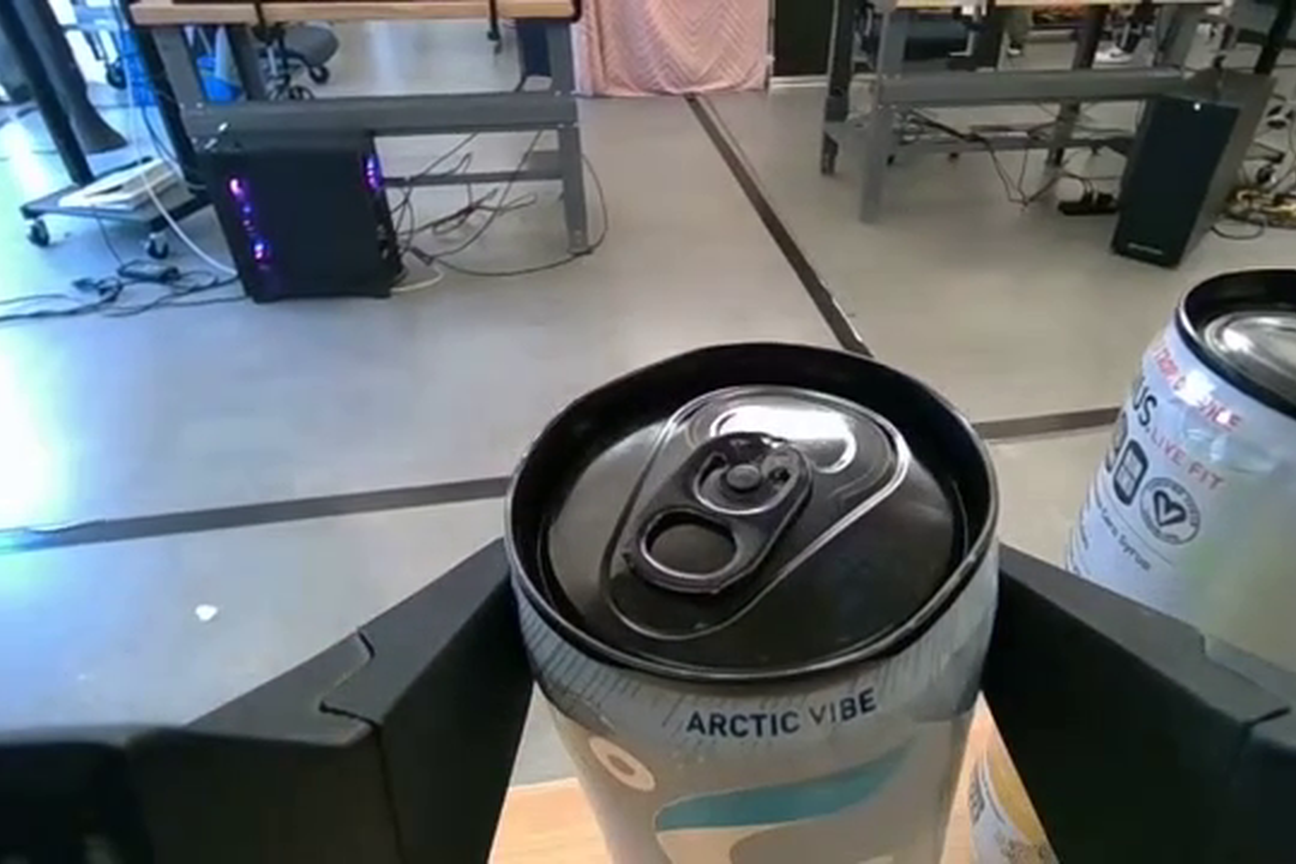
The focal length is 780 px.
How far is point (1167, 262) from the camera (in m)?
2.982
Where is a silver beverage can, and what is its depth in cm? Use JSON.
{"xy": [1266, 526], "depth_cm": 11.2}
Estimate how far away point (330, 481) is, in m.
1.905
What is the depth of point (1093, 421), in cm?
214.2
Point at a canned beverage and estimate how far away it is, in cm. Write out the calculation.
Location: (754, 505)
Edges: (519, 603), (994, 603)
Span in the image = 994 - 519 = 475 px
True span ≈ 5.1 cm
Depth = focal length * true span / span in the image = 780 * 5.1 / 475 = 8.4 cm
